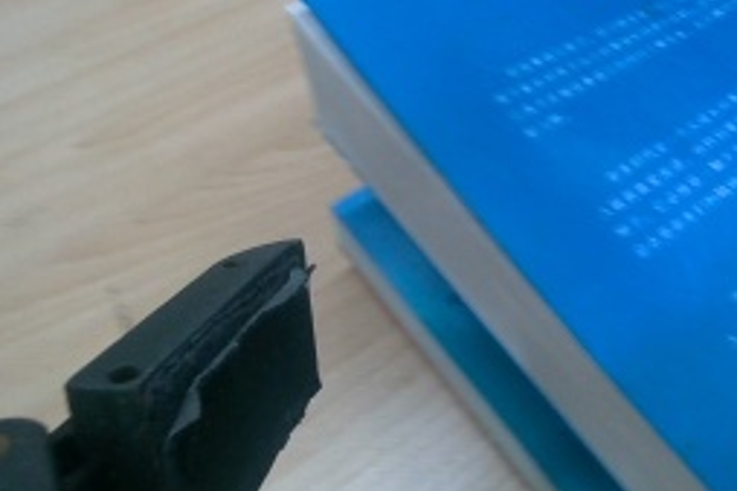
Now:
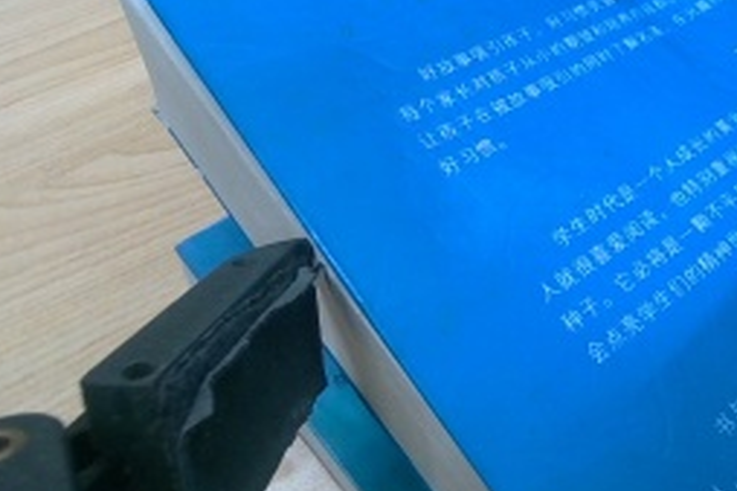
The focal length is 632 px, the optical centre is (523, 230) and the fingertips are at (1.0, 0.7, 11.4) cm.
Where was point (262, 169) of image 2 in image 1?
[412, 140]
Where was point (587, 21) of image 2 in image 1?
[627, 30]
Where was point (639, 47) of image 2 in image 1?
[668, 46]
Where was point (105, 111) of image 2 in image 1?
[272, 118]
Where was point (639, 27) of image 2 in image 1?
[667, 32]
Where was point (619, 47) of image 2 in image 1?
[652, 47]
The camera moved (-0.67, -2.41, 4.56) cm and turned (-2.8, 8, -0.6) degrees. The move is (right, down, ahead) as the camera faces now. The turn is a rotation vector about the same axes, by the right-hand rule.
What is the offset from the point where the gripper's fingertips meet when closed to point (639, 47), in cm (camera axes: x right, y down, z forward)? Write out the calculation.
Same point in image 1: (668, 46)
Lens distortion: small
Without the rotation = (668, 46) rotated by (2.8, -8, 0.6) degrees = (581, 18)
Parallax in x = 581 - 639 = -58 px
Pixels from centre = 581 - 523 = 58 px
Depth = (focal length × move right - pixels from centre × move ahead) / parallax = (632 × (-0.67) - 58 × 4.56) / (-58) = (-423.44 - 264.48) / (-58) = -687.92 / (-58) = 11.9 cm
Right of the camera = (x - centre x) × depth / focal length = (639 - 523) × 11.9 / 632 = 2.2 cm
Down from the camera = (y - centre y) × depth / focal length = (47 - 230) × 11.9 / 632 = -3.4 cm
From the fingertips = (right, down, depth) - fingertips = (2.2, -3.4, 11.9) - (1.0, 0.7, 11.4) = (1.2, -4.1, 0.5) cm
Between the fingers? no
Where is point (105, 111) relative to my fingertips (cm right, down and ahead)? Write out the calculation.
Same point in image 1: (272, 118)
Lens distortion: small
Without the rotation = (272, 118) rotated by (2.8, -8, 0.6) degrees = (161, 73)
Parallax in x = 161 - 105 = 56 px
Pixels from centre = 161 - 523 = -362 px
Depth = (focal length × move right - pixels from centre × move ahead) / parallax = (632 × (-0.67) - (-362) × 4.56) / 56 = (-423.44 - (-1650.72)) / 56 = 1227.28 / 56 = 21.9 cm
Right of the camera ≈ -14.6 cm
Down from the camera ≈ -4.2 cm
From the fingertips = (right, down, depth) - fingertips = (-14.6, -4.2, 21.9) - (1.0, 0.7, 11.4) = (-15.6, -4.9, 10.5) cm
Between the fingers? no
